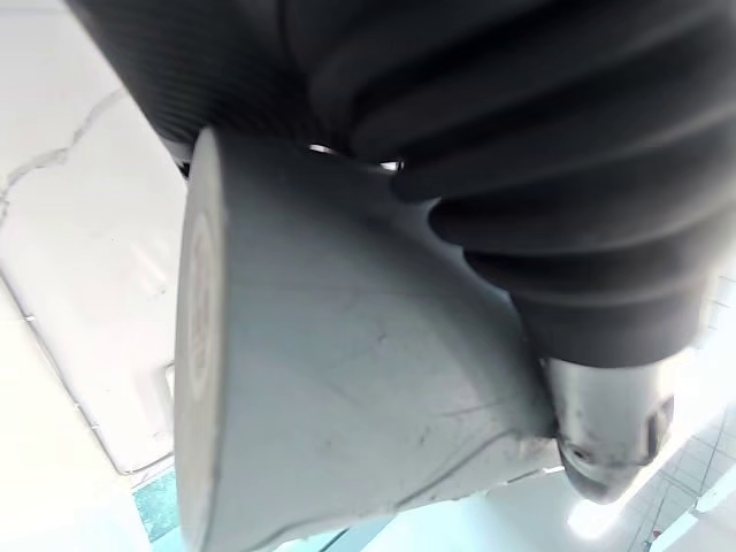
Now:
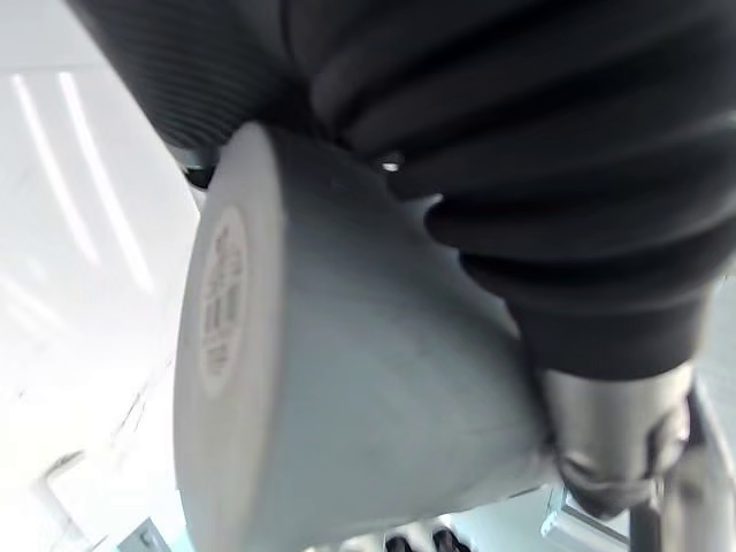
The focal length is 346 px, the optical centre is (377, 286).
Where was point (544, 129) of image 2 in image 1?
on the gripper
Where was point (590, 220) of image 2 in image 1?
on the gripper
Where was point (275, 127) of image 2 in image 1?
on the gripper
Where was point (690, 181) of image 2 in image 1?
on the gripper
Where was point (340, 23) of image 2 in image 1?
on the gripper
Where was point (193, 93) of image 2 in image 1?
on the gripper
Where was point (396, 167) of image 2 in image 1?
on the gripper
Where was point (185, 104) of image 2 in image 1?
on the gripper
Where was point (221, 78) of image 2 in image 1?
on the gripper
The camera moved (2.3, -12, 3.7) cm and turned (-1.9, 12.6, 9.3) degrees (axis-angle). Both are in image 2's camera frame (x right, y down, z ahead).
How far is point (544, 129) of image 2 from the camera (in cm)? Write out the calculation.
In image 1: it moves with the camera, so can't triangulate
Depth by eye ≈ 4.7 cm
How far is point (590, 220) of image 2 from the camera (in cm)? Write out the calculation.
In image 1: it moves with the camera, so can't triangulate
Depth by eye ≈ 5.0 cm
